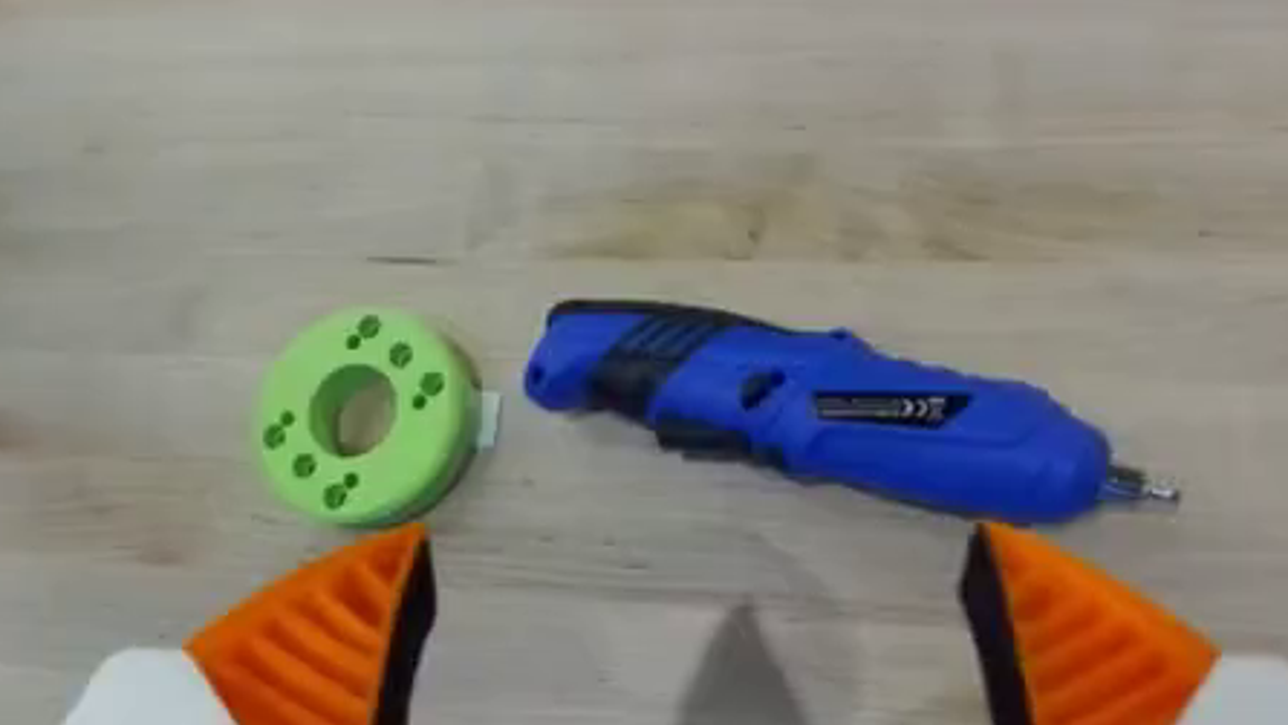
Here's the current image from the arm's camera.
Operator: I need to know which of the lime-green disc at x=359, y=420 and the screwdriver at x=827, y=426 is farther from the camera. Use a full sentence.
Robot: Measured from the camera, the farther of the lime-green disc at x=359, y=420 and the screwdriver at x=827, y=426 is the lime-green disc.
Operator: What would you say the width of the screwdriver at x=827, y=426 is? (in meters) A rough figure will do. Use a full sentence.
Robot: The real-world width of the screwdriver at x=827, y=426 is close to 0.05 m.
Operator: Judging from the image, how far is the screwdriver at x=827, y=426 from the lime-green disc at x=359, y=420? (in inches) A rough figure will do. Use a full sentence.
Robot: The distance separating the screwdriver at x=827, y=426 and the lime-green disc at x=359, y=420 is roughly 8 in.
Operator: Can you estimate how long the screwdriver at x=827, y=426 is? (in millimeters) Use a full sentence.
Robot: The physical length of the screwdriver at x=827, y=426 comes to roughly 219 mm.
